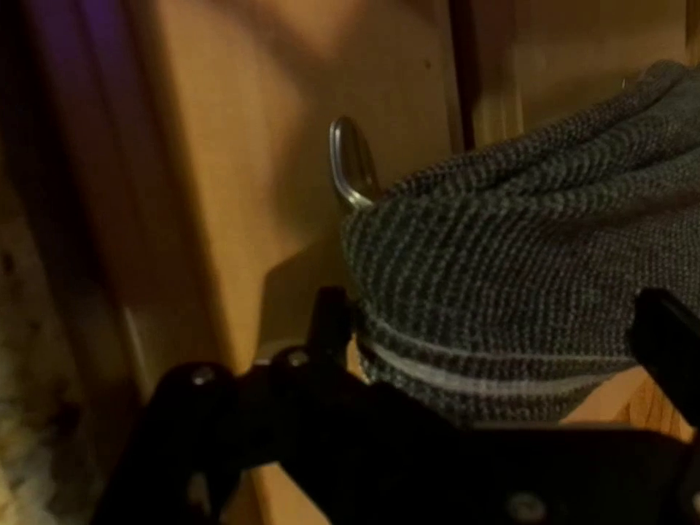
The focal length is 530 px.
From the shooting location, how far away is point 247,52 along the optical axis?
0.138 meters

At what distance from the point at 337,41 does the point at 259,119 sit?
0.121 feet

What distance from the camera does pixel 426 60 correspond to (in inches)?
7.19

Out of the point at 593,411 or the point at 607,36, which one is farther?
the point at 593,411

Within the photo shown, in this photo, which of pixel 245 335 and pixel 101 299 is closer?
pixel 101 299

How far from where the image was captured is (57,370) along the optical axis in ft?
0.320

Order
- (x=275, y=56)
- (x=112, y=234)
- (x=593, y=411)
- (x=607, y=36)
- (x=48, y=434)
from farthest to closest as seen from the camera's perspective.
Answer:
(x=593, y=411)
(x=607, y=36)
(x=275, y=56)
(x=112, y=234)
(x=48, y=434)

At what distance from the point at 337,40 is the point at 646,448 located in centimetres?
13.0

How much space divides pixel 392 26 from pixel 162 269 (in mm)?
105

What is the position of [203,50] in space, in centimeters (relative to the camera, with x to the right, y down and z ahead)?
(-3.5, -5.0, 13.0)

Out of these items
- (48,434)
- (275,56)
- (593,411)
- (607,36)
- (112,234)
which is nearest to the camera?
(48,434)

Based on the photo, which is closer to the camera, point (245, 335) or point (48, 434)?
point (48, 434)

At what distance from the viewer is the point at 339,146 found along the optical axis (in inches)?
6.24

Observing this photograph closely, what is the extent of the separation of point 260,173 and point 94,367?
0.060 m

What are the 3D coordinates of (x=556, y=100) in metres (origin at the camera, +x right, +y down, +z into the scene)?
(0.100, -0.079, 0.253)

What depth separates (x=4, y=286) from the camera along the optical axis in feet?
0.292

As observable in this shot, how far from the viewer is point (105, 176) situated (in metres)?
0.120

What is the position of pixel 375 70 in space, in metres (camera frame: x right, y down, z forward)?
(0.008, -0.060, 0.168)

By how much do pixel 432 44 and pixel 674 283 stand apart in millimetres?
127

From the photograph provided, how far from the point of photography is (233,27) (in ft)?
0.443

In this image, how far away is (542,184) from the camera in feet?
0.537

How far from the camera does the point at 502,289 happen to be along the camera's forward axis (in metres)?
0.152

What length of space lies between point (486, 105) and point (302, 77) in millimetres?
98
